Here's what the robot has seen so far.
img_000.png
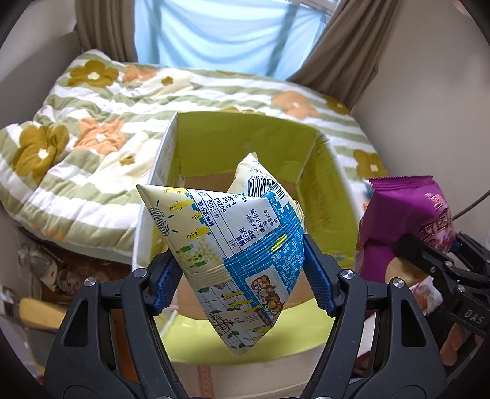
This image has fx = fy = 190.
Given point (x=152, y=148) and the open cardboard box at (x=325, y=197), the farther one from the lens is point (x=152, y=148).
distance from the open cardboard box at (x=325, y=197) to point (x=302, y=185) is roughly 82 millimetres
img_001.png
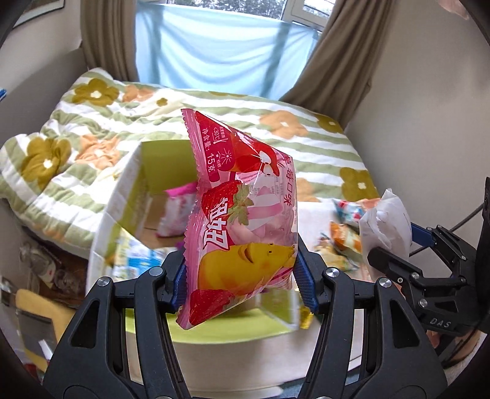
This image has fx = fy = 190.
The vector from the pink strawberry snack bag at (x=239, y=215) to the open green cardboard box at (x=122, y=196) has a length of 277 millimetres.
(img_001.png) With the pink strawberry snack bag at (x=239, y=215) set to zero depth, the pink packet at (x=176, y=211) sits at 238 millimetres.
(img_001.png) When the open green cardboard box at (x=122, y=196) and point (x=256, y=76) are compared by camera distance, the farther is point (x=256, y=76).
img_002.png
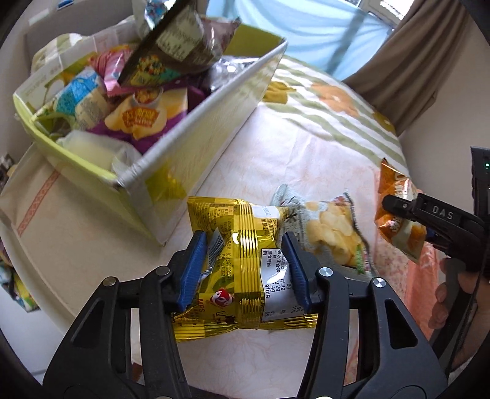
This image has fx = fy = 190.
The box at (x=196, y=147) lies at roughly 120 millimetres from the camera.
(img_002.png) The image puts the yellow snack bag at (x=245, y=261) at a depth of 87 millimetres.
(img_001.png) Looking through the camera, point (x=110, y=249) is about 224 millimetres away.
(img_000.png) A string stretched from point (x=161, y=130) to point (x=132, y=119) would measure 175 millimetres.
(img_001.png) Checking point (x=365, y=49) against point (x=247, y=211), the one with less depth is point (x=247, y=211).
